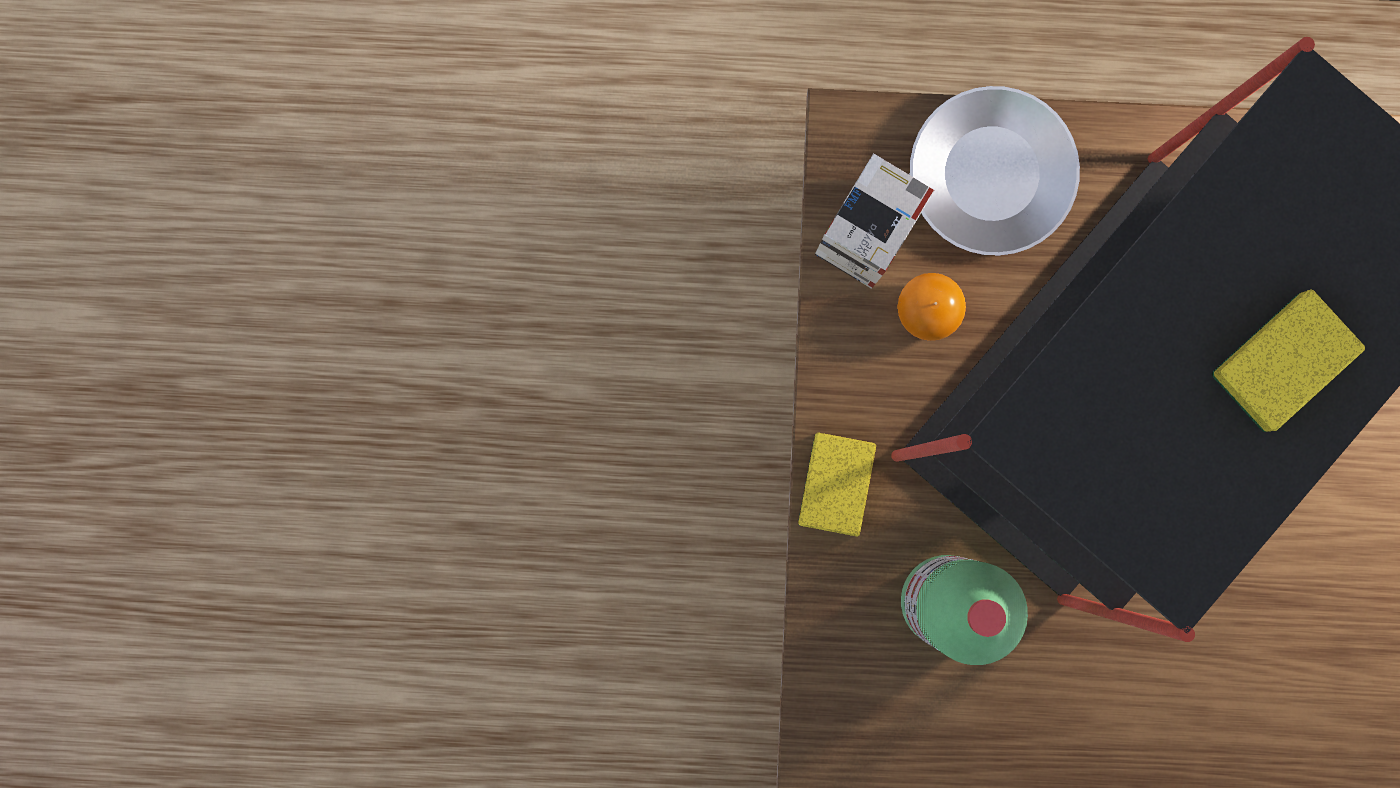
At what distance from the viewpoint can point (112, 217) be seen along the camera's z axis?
2844 millimetres

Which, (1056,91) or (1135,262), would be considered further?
(1056,91)

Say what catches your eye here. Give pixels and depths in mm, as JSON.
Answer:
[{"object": "bottle", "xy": [965, 608], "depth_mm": 1897}]

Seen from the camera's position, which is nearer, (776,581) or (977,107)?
(977,107)

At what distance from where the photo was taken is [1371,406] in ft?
5.350

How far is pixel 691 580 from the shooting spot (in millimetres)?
2824

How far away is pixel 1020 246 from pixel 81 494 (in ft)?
4.213

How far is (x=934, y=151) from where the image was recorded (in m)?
2.188

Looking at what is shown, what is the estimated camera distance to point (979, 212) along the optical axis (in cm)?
219.3

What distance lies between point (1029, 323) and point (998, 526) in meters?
0.196

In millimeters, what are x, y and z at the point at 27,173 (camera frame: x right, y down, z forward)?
(-839, -275, 2847)

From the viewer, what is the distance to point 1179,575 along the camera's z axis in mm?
1625

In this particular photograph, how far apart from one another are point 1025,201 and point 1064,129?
0.254 feet

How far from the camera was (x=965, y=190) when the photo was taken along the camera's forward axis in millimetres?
2194

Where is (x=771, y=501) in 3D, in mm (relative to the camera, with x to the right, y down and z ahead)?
(89, 133, 2829)

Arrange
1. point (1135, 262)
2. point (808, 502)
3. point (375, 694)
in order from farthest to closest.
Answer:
point (375, 694) > point (808, 502) > point (1135, 262)

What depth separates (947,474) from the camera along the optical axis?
217.3cm

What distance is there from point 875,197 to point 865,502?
307 mm
